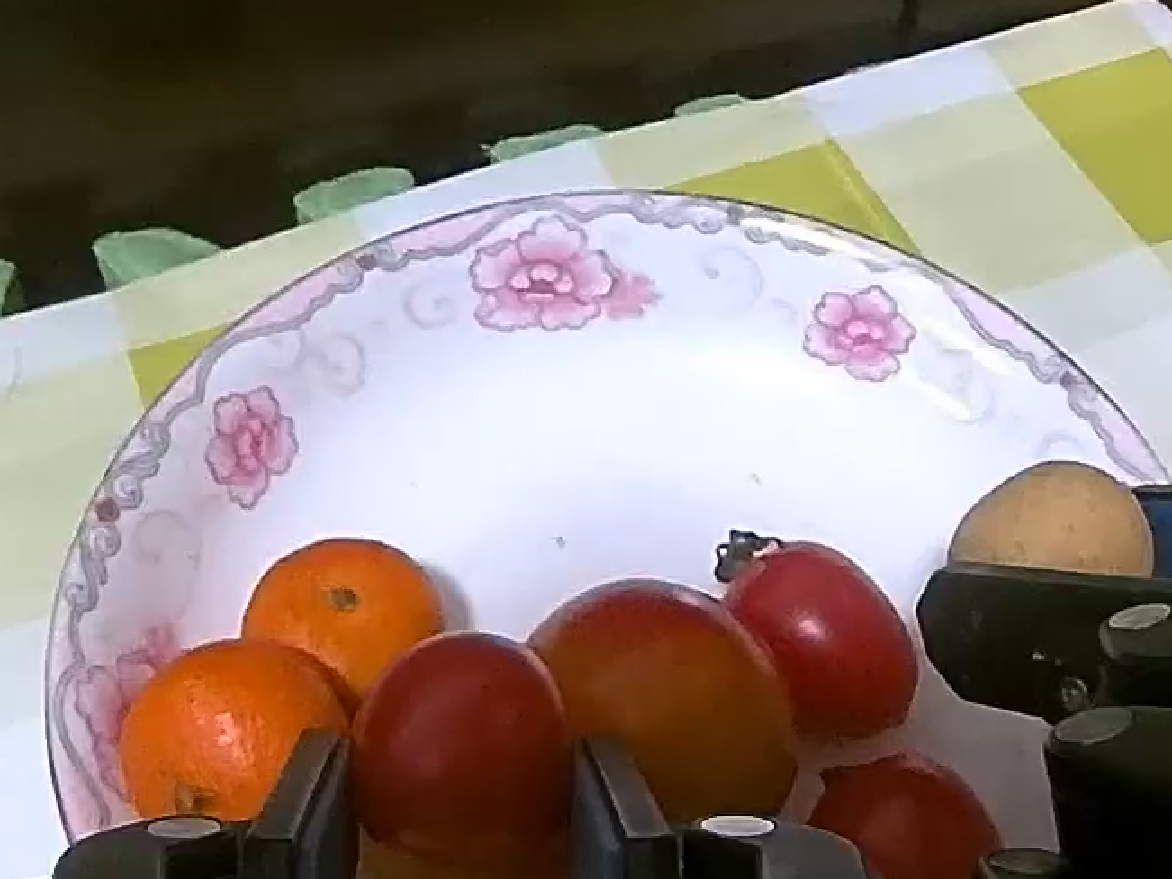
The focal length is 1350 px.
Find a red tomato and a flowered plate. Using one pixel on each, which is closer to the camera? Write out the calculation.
Red tomato: at (834, 634), depth ≈ 20.0 cm
Flowered plate: at (553, 398), depth ≈ 25.2 cm
Depths: 20.0 < 25.2
Answer: red tomato
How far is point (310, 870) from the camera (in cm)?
11.4
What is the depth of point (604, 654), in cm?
18.1
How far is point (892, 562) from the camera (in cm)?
23.4
